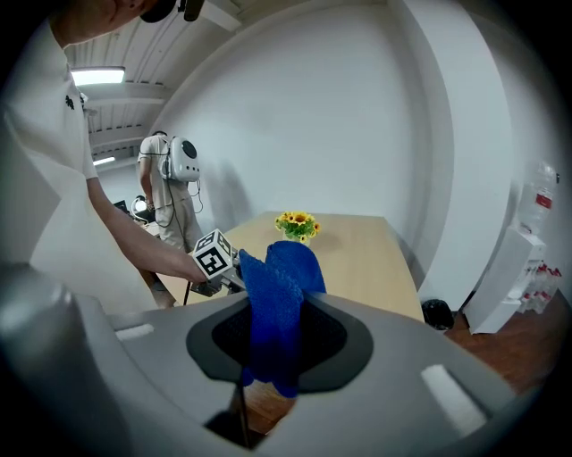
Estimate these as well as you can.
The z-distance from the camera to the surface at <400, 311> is 10 in.
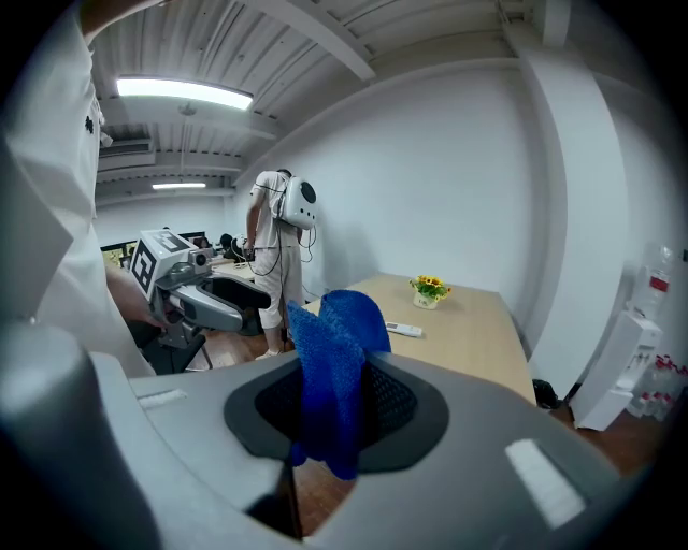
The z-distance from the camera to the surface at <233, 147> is 93 in.
